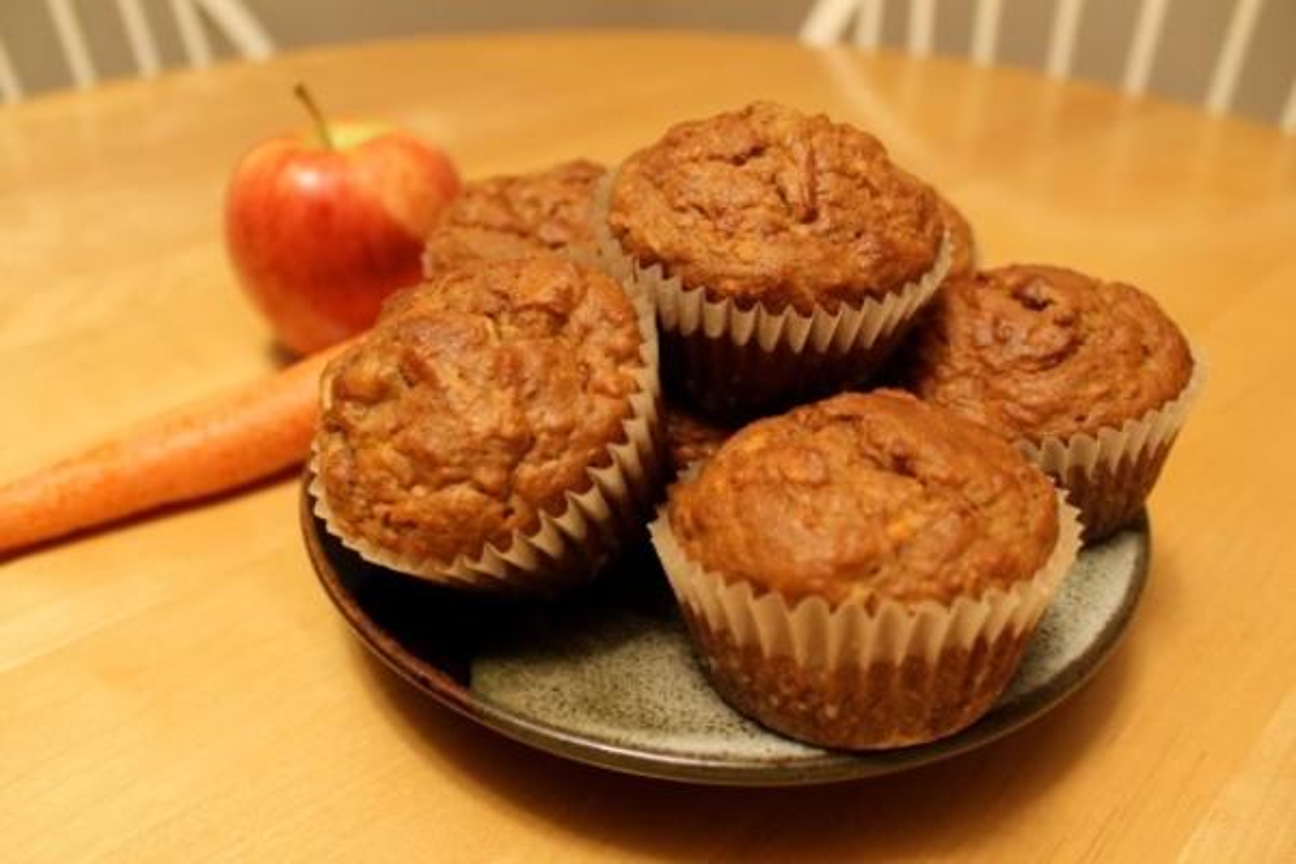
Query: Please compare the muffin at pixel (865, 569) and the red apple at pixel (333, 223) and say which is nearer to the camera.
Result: muffin
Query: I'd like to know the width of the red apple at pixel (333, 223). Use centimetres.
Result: 6.4
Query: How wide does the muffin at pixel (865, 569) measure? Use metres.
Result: 0.074
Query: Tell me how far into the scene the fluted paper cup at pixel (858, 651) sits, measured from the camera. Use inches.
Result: 14.3
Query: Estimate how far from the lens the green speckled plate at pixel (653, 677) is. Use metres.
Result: 0.397
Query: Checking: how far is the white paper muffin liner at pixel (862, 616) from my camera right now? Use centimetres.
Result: 35.7
